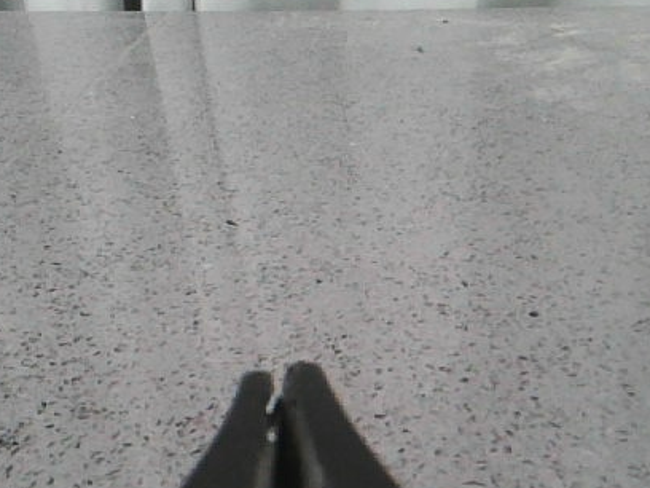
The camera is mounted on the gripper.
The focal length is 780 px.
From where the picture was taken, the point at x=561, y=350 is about 0.253 m away.
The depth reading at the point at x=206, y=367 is 0.246 m.
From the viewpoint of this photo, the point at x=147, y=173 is 0.370 m away.
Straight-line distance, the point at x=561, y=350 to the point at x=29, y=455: 0.162 m.
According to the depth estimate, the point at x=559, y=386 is 0.238 m from the camera.
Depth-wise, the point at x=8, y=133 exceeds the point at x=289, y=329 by 0.154 m.
